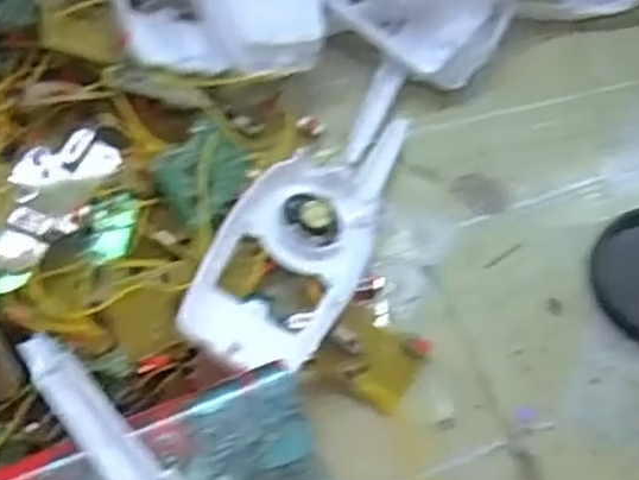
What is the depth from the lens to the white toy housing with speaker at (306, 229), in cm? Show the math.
Edges: (392, 119), (258, 367)
True size parallel to the image plane ~ 12.3 cm
Size in the image = sqrt((392 - 258)**2 + (367 - 119)**2) = 282 px
Focal length ~ 840 px
Depth = focal length * true size / size in the image = 840 * 12.3 / 282 = 36.6 cm
